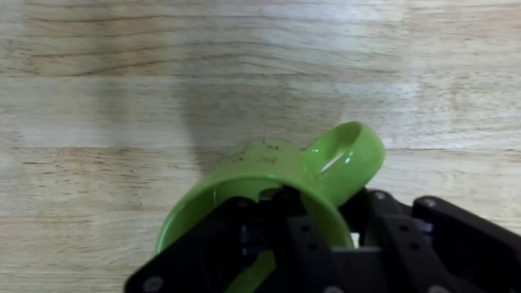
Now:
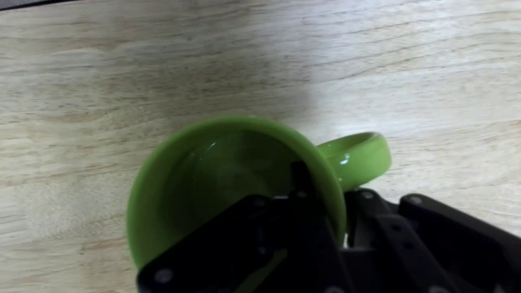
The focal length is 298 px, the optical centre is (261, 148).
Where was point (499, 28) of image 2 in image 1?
[259, 37]
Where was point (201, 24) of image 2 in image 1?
out of view
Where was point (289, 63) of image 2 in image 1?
[14, 49]
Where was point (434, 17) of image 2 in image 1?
[181, 13]
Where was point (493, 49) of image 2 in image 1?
[252, 62]
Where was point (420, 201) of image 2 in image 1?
on the gripper
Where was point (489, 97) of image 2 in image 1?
[245, 118]
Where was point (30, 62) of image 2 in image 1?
out of view
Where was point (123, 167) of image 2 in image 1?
out of view
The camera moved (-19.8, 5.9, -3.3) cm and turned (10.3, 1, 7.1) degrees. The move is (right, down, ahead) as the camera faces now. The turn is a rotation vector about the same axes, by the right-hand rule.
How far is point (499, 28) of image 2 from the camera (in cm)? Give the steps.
Match in image 1: (259, 37)
Lens distortion: small
With the camera's turn undone = (259, 37) rotated by (-10.3, -1, -7.1) degrees = (244, 96)
Shift in x = 244 - 499 = -255 px
Pixels from centre = 244 - 261 = -17 px
Depth = (focal length * move right - pixels from centre * move ahead) / shift = (298 * (-19.8) - (-17) * (-3.3)) / (-255) = (-5900.4 - 56.1) / (-255) = -5956.5 / (-255) = 23.4 cm
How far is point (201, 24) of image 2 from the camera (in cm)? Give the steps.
Match in image 1: out of view, so can't triangulate
Estimated depth ~ 23.6 cm
